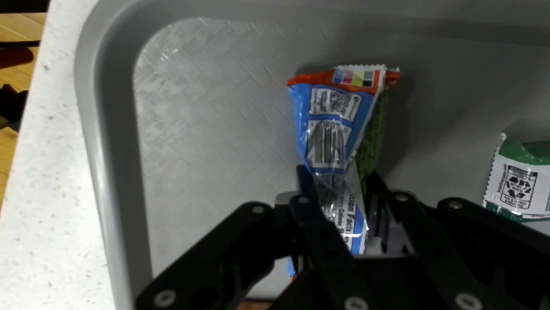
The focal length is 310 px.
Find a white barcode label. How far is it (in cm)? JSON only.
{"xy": [331, 102], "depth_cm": 14.3}
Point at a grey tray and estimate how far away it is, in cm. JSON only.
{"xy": [184, 100], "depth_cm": 16.2}
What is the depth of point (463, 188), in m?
0.19
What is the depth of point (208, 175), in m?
0.18
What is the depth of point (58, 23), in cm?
14.8
